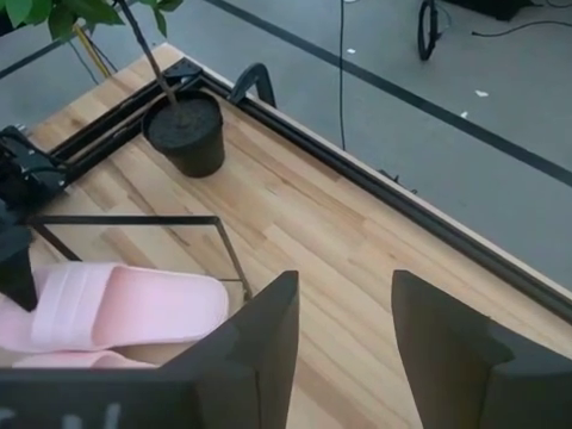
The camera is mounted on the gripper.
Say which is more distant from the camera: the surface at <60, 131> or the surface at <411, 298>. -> The surface at <60, 131>.
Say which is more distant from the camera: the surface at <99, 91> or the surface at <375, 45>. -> The surface at <375, 45>.
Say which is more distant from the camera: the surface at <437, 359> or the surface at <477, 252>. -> The surface at <477, 252>.
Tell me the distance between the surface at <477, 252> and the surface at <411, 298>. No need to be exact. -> 19 inches.
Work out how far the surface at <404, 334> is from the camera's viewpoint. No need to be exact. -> 4 inches.
